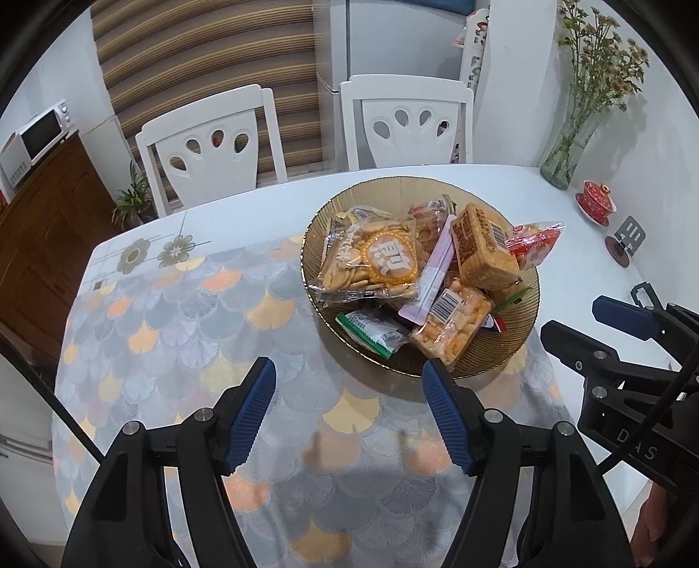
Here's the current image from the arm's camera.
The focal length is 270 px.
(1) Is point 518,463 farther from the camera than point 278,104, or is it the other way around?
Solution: point 278,104
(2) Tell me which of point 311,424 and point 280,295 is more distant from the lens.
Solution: point 280,295
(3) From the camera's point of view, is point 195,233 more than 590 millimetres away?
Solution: No
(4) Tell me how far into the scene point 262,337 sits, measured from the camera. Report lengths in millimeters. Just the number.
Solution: 289
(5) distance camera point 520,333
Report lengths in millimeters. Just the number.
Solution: 225
